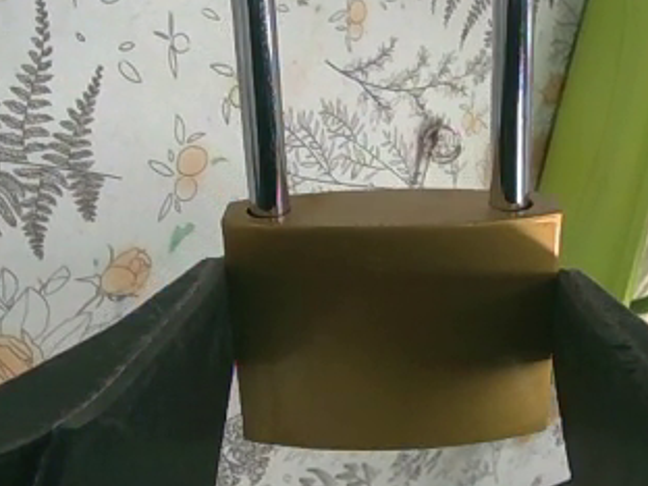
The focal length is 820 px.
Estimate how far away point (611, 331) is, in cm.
10.8
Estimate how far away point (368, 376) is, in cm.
14.2
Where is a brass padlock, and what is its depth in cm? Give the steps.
Pixel: (391, 310)
Opposite edges: (241, 98), (528, 98)
Apparent size = 528 - 241 = 287 px
Physical size ≈ 4.8 cm
Distance = focal length * physical size / apparent size = 820 * 4.8 / 287 = 13.7 cm
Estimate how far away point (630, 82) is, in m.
0.437
